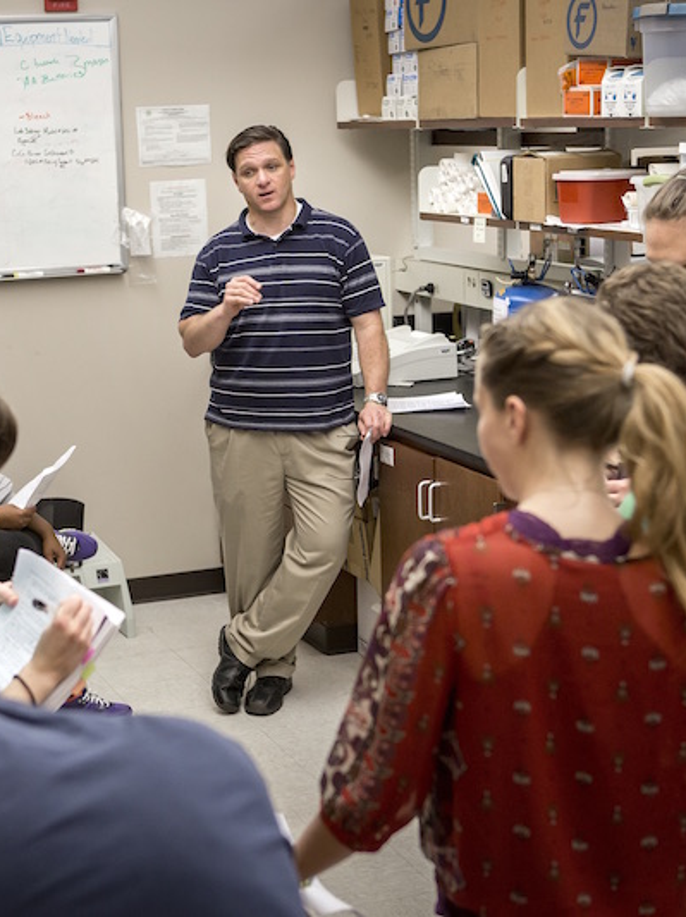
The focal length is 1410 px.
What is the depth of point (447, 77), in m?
4.605
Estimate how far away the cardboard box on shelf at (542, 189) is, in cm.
420.7
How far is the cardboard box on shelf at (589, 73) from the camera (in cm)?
389.8
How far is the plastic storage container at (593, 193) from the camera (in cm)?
399.8
